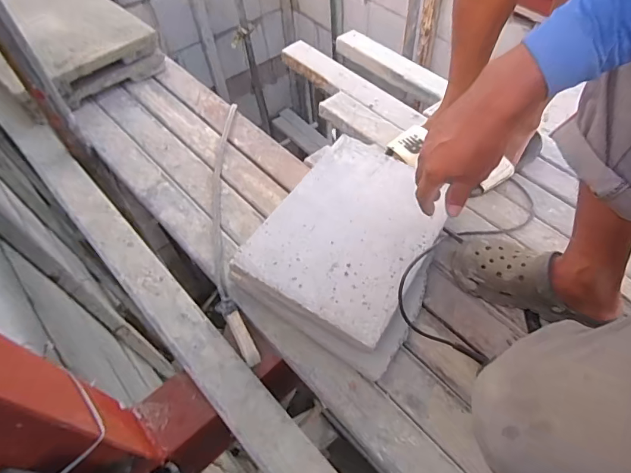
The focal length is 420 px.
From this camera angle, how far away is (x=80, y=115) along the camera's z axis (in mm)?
1089

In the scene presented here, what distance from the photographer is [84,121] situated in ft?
3.525

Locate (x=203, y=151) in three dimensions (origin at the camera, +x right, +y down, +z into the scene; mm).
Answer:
(-257, -197, 995)

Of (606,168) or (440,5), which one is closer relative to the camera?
(606,168)

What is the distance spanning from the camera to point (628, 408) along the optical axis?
13.99 inches

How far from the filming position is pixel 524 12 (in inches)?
70.13

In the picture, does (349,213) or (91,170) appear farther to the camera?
(91,170)

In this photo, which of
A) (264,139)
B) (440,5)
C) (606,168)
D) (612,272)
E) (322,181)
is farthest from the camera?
(440,5)

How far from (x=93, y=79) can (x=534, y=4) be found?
1.701 meters

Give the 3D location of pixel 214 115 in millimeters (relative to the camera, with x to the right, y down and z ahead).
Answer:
(-246, -300, 1065)

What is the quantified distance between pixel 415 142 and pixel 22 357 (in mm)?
737

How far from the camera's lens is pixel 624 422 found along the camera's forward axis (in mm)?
353

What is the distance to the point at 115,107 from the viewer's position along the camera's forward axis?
1.106 meters

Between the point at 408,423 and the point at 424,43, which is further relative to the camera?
the point at 424,43

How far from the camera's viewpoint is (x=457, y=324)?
715 millimetres

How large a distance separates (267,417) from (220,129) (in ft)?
2.256

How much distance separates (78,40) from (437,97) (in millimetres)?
920

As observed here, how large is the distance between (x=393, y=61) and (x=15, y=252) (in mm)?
1152

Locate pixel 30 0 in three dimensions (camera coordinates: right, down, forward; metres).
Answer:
(-0.780, -0.652, 1.232)

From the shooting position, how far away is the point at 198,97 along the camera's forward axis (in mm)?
1099

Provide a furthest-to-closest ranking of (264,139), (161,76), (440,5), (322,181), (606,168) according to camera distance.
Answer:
(440,5) > (161,76) > (264,139) > (322,181) > (606,168)

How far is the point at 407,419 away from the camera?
62.3cm

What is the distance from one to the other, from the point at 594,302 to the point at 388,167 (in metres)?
0.414
